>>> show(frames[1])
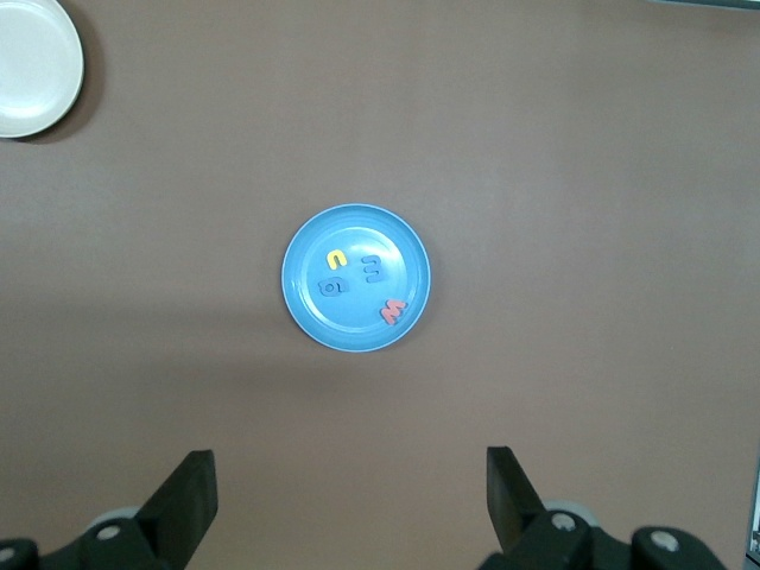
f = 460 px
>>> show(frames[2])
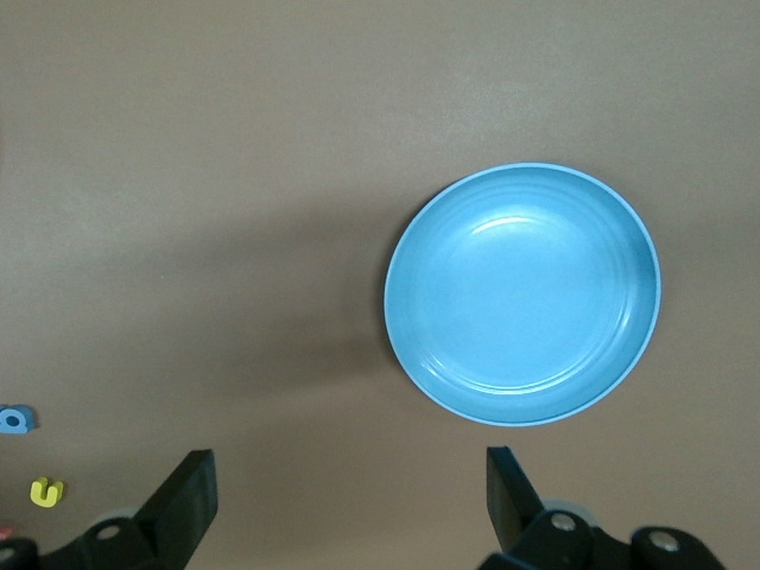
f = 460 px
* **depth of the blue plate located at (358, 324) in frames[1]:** 633 millimeters.
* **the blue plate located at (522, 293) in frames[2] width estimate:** 196 millimeters.
